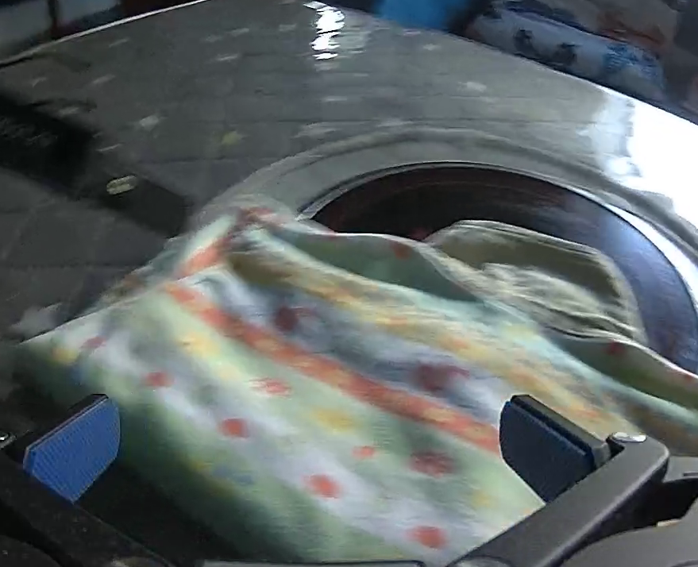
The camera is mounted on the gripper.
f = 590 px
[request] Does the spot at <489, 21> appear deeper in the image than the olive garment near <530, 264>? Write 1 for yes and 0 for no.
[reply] 1
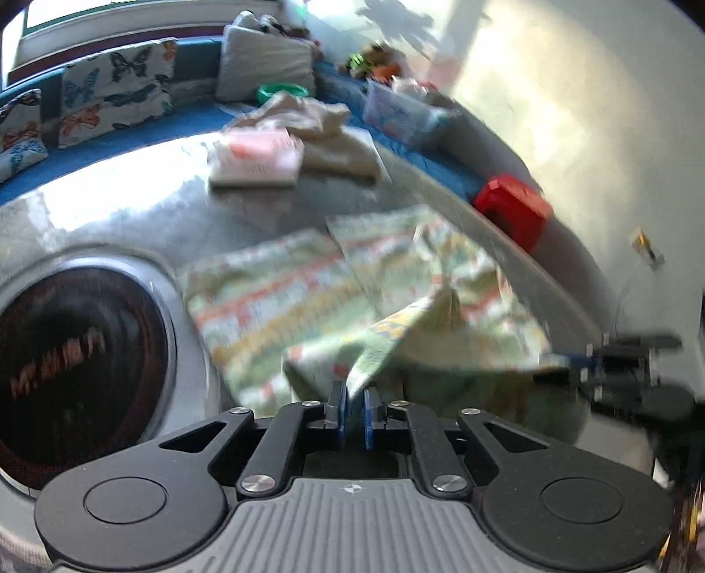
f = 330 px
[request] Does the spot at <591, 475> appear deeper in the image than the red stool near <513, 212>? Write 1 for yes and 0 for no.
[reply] 0
